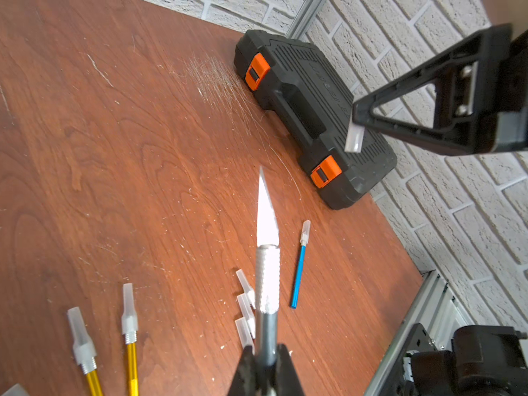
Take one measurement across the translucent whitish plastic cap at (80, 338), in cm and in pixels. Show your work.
Real span ≈ 4.9 cm
Endpoints: (71, 308), (90, 371)
Span in the image = sqrt((90 - 71)^2 + (371 - 308)^2) = 66 px
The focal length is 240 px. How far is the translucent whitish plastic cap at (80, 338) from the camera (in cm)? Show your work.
Depth = focal length * real span / span in the image = 240 * 4.9 / 66 = 17.8 cm
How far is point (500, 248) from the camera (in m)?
0.515
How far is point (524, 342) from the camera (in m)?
0.279
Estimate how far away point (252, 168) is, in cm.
39.1
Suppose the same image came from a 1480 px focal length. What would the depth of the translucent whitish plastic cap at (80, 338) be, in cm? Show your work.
Depth = focal length * real span / span in the image = 1480 * 4.9 / 66 = 109.9 cm
